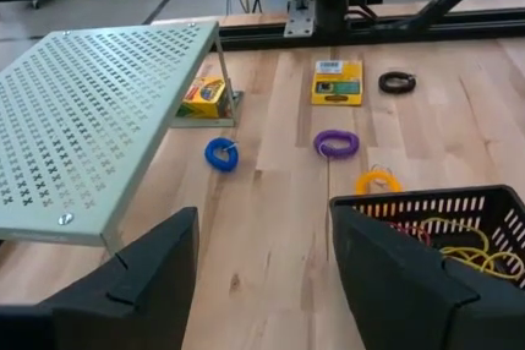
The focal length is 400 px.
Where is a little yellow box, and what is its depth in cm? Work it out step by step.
Location: (335, 91)
Opposite edges: (314, 82), (361, 83)
Apparent size = sqrt((361 - 314)^2 + (83 - 82)^2) = 47 px
Real size ≈ 7.0 cm
Depth = focal length * real size / apparent size = 400 * 7.0 / 47 = 59.6 cm
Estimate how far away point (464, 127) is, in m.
0.488
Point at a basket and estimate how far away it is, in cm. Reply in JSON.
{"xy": [486, 208], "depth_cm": 35.0}
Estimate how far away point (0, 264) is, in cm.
42.7
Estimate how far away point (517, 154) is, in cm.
44.0
